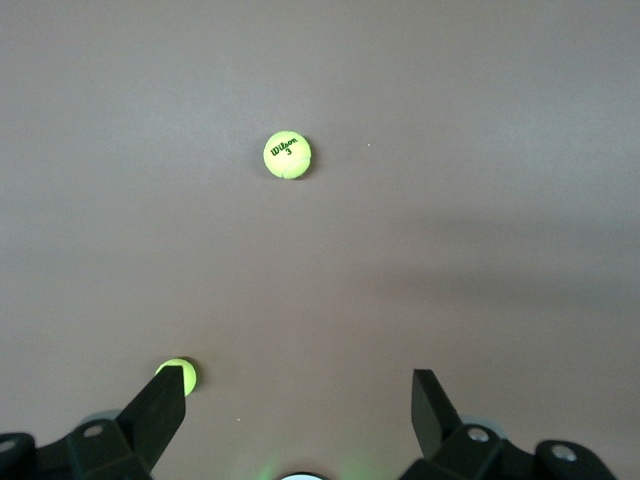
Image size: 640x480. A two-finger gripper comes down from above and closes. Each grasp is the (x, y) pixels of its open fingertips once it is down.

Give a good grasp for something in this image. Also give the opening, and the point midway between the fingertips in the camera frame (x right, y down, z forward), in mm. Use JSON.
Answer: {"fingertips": [[283, 184], [294, 126]], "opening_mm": 86, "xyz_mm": [-50, -131, 572]}

